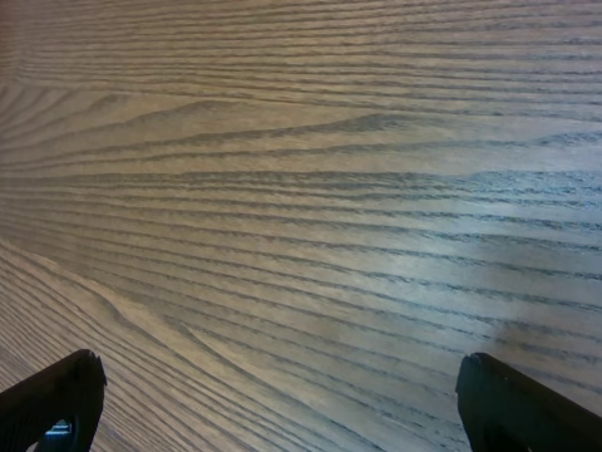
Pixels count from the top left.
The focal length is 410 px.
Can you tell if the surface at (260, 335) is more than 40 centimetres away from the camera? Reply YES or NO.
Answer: NO
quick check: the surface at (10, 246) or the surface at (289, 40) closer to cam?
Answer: When the surface at (10, 246) and the surface at (289, 40) are compared by distance to the camera, the closer is the surface at (289, 40).
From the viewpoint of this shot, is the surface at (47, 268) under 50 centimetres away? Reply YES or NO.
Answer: YES
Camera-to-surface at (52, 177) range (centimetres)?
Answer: From the viewpoint of this photo, the surface at (52, 177) is 28.0 centimetres away.
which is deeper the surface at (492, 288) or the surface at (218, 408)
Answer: Ranking the surface at (492, 288) and the surface at (218, 408) by depth, the farther comes out as the surface at (218, 408).
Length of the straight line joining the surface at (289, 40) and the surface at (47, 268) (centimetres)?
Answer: The segment joining the surface at (289, 40) and the surface at (47, 268) has a length of 21.8 centimetres.
